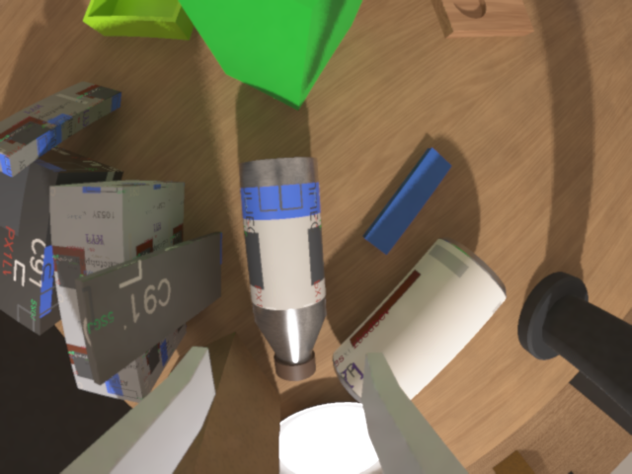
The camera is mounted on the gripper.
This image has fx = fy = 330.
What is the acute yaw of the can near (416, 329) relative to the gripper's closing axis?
50 degrees
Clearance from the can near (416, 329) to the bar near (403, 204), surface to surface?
21 millimeters
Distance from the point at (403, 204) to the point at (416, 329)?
88 millimeters
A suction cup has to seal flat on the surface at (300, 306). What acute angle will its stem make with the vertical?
18 degrees
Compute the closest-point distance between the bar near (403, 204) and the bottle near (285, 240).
34 millimeters
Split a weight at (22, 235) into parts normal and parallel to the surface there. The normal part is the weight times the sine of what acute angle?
90 degrees
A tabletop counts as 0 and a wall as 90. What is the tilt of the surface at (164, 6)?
0 degrees
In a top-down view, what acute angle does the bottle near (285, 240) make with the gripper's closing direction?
86 degrees
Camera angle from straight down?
12 degrees
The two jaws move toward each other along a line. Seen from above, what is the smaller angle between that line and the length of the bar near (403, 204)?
54 degrees
